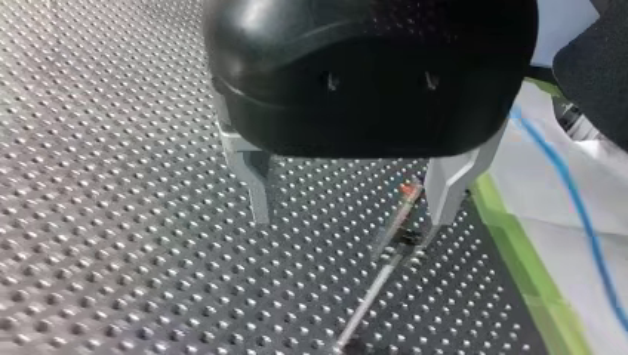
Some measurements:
(1) Let me check the distance from the surface at x=49, y=64 to the surface at x=82, y=275.
Options: 27.8 cm | 18.6 cm
Solution: 27.8 cm
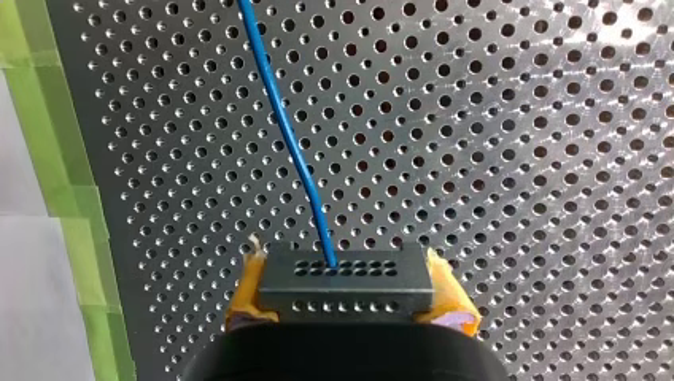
(2) Let me check the distance from the surface at x=306, y=145 to the surface at x=290, y=169.
Solution: 2.1 cm
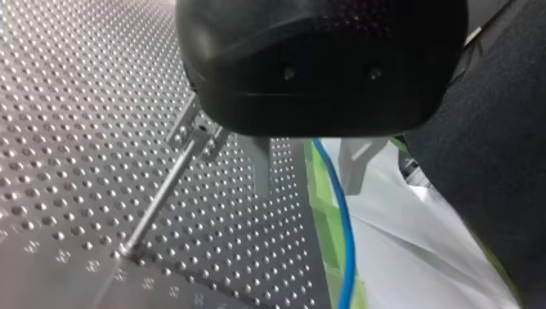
(3) Let me check the distance from the surface at x=231, y=183 to the surface at x=85, y=171.
Options: 15.3 cm | 7.0 cm
Solution: 15.3 cm
